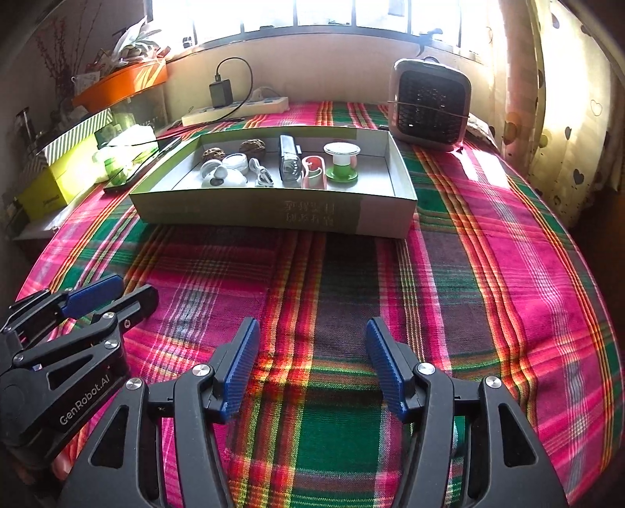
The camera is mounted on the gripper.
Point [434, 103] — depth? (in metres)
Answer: 0.240
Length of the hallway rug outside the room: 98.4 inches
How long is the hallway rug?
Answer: 98.4 inches
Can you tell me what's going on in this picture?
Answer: Black gripper fingers with blue pads reach over a round-edged table with a bright plaid cloth, where a shallow box of small items sits near a window.
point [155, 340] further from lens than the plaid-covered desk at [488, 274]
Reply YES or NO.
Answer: NO
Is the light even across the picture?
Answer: No, the window at the back is very bright while the edges of the picture are dark.
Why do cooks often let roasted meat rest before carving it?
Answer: Resting helps the meat hold on to more of its juices when it is cut.
